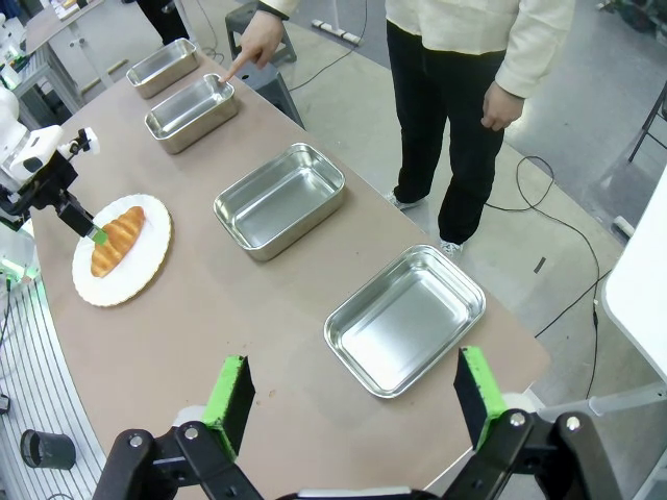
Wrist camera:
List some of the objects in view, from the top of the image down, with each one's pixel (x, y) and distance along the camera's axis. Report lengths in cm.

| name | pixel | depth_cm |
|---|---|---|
| gray plastic stool | [238, 20] | 189.1 |
| silver metal tray | [179, 57] | 87.0 |
| gray plastic stool | [268, 82] | 147.1 |
| silver metal tray | [195, 110] | 75.1 |
| silver metal tray | [267, 210] | 60.0 |
| brown croissant | [122, 232] | 58.0 |
| white plate | [145, 258] | 58.1 |
| silver metal tray | [393, 330] | 47.2 |
| black cup | [42, 450] | 50.2 |

